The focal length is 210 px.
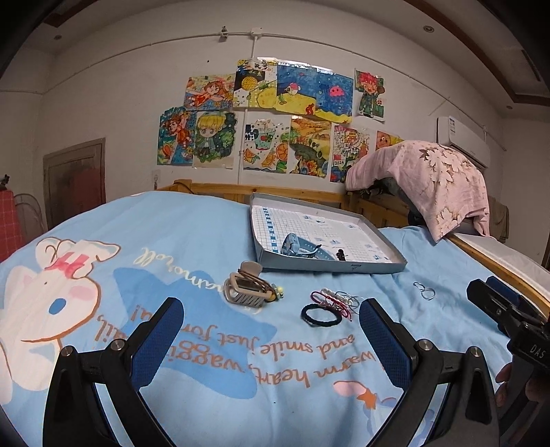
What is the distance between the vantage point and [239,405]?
13.9 centimetres

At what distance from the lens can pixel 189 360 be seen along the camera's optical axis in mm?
166

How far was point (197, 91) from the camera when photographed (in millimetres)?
1011

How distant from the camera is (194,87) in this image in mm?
1000

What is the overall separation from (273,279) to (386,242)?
1.131 ft

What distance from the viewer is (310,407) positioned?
5.76 inches

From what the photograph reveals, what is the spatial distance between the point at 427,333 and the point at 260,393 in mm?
254

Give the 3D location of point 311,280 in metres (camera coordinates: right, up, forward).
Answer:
(0.070, -0.071, 0.362)

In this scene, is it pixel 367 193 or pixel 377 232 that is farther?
pixel 367 193

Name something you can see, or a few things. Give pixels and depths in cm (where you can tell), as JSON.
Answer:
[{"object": "pink flowered cloth", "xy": [429, 182], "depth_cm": 56.7}, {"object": "blue watch", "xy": [299, 248], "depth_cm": 35.4}, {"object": "grey tray", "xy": [329, 266], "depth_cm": 36.9}, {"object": "red cord bracelet", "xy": [331, 300]}, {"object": "black hair tie", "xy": [321, 315]}]

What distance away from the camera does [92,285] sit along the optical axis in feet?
0.568

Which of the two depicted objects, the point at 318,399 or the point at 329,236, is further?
the point at 329,236

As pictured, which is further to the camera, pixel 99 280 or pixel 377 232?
pixel 377 232

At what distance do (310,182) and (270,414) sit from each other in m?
1.267

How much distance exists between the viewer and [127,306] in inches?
7.20

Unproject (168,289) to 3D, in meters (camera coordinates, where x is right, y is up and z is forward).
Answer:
(-0.131, -0.063, 0.240)

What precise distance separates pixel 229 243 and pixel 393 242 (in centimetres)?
45.2

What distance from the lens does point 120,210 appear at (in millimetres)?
363
